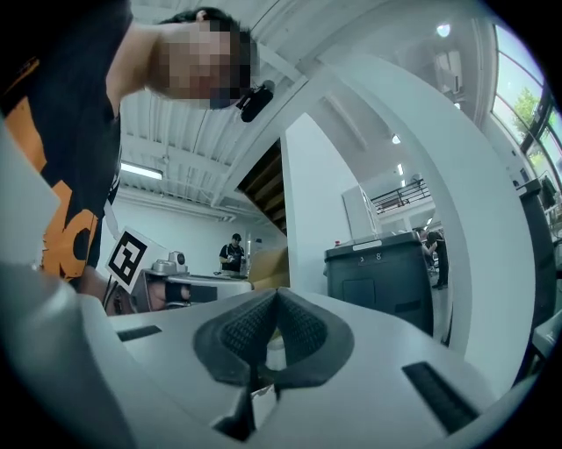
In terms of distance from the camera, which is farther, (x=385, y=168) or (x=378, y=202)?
(x=378, y=202)

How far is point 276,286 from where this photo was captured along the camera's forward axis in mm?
944

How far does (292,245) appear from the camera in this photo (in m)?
0.918

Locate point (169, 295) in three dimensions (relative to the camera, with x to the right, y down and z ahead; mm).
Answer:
(-142, 92, 126)

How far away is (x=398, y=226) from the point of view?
3946mm

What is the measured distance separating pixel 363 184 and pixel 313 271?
5121 mm

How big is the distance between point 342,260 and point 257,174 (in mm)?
1920

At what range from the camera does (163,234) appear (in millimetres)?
2459

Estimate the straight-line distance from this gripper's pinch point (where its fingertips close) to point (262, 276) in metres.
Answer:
0.853

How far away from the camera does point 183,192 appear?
2628mm

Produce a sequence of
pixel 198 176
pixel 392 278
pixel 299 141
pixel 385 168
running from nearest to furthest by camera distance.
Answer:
pixel 392 278
pixel 299 141
pixel 198 176
pixel 385 168

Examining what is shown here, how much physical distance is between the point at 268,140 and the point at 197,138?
41.11 inches

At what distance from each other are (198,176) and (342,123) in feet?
11.409

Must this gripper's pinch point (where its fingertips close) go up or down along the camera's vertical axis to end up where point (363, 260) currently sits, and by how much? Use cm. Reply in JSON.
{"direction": "down", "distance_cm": 12.7}

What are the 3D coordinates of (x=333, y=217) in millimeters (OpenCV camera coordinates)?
(562, -54, 1358)

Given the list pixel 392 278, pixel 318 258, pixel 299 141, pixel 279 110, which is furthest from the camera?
pixel 299 141

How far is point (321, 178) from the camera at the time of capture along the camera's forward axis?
58.71 inches

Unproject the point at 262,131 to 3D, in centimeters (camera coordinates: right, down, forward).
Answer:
(-20.9, -103.9, 131.3)

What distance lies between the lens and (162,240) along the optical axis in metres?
2.410

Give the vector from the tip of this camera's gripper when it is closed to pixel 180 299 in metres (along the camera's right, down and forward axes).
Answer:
(-0.121, 0.045, 0.025)

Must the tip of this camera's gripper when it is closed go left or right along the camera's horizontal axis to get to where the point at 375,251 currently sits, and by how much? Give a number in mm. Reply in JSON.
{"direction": "right", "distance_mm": 449}

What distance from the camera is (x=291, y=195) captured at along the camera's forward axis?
1.037 m

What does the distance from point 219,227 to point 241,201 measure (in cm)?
108.9

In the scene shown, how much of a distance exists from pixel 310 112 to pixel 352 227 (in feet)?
8.775

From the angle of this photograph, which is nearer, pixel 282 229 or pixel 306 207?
pixel 306 207

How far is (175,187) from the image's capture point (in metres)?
2.419
